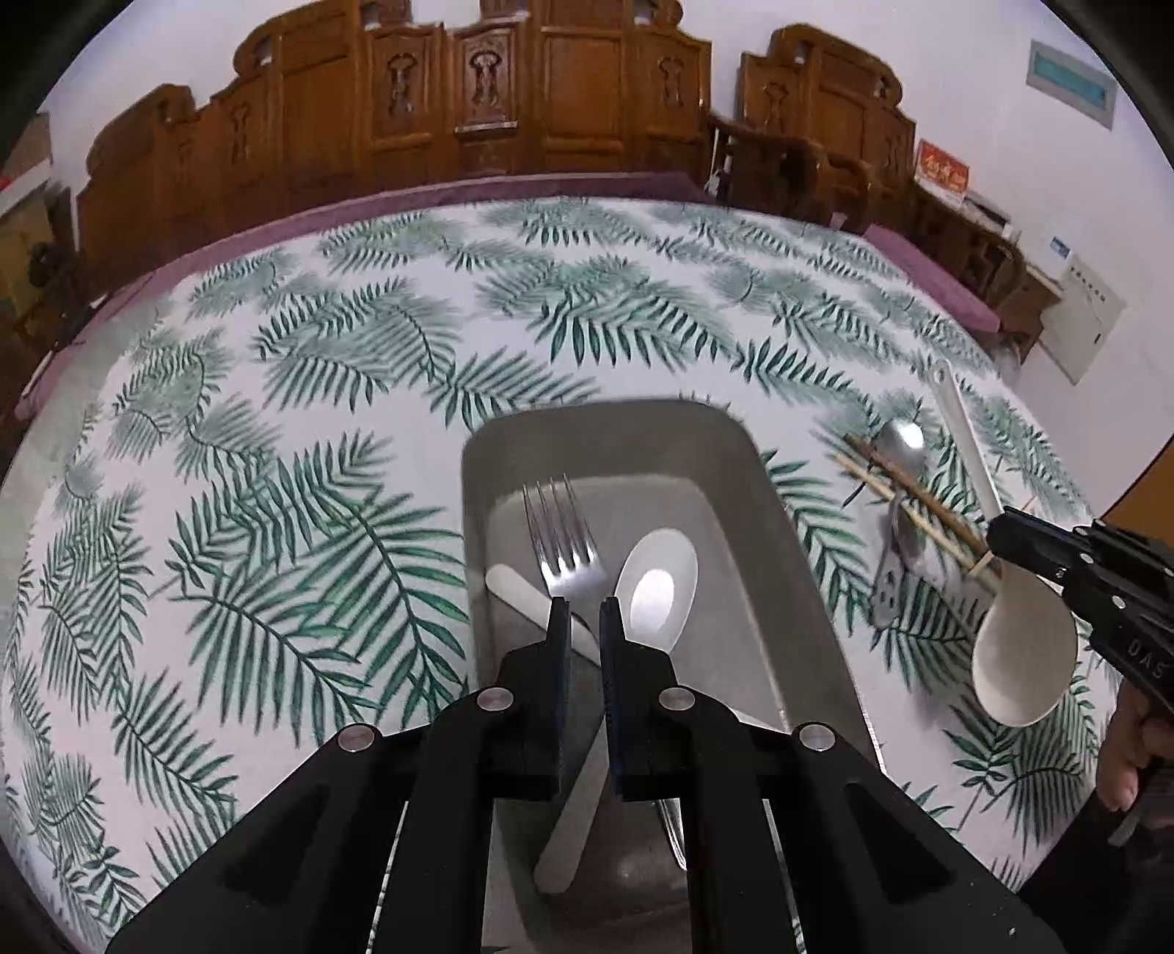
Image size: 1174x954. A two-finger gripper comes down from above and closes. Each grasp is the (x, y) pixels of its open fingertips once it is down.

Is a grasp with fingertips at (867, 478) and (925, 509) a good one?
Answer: No

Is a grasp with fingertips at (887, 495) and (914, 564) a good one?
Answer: No

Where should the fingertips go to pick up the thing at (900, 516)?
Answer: [[860, 527], [933, 536]]

